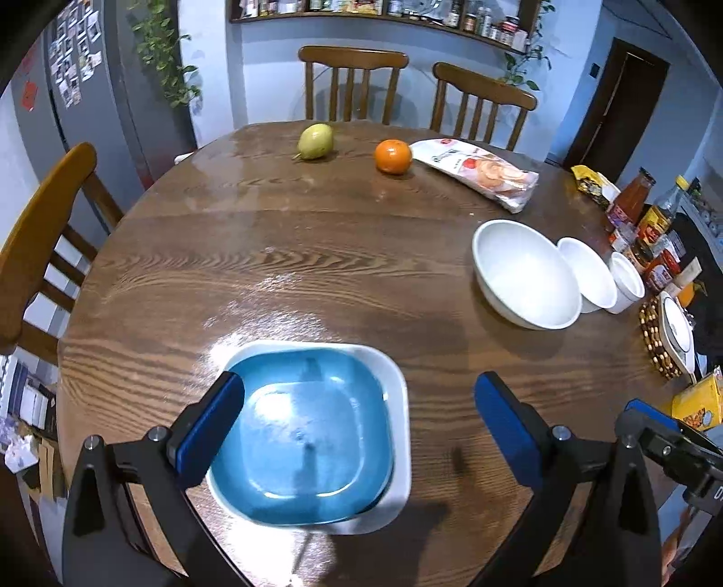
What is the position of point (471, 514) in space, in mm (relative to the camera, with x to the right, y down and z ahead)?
(92, 186, 167)

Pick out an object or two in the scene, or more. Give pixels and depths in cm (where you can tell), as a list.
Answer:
- round wooden table [316, 270]: 29.2 cm
- blue square plate [307, 433]: 19.1 cm
- beaded trivet [654, 342]
- snack bag [483, 174]: 38.0 cm
- pear [316, 141]: 38.7 cm
- white square plate [400, 406]: 19.6 cm

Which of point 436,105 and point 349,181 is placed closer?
point 349,181

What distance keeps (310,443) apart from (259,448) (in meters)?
0.041

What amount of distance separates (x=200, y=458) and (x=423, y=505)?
0.613ft

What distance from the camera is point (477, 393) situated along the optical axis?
0.107 metres

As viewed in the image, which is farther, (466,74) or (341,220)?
(466,74)

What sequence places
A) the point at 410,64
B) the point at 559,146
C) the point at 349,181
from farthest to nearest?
the point at 559,146 > the point at 410,64 > the point at 349,181

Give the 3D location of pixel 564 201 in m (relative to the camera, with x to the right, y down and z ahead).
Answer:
(0.448, -0.211, 0.472)

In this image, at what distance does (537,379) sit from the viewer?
0.243 m

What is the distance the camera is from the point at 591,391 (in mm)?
236

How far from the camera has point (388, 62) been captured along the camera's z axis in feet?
2.681

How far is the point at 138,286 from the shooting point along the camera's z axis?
0.256 m

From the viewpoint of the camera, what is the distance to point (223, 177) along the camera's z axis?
384mm

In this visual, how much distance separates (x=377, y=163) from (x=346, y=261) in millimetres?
197

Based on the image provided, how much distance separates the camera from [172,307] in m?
0.248

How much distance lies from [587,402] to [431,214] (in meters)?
0.324

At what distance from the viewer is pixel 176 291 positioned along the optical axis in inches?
10.17
